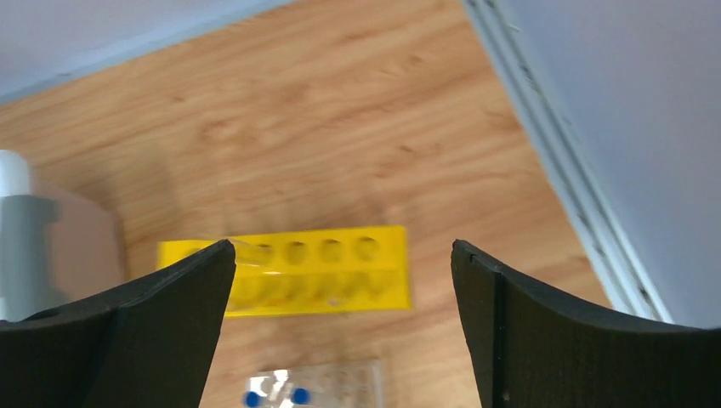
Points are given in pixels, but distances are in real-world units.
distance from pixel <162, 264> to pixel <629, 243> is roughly five hundred four millimetres
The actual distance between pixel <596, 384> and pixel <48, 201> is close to four hundred seven millimetres.
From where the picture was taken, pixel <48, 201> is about three hundred nineteen millimetres away.
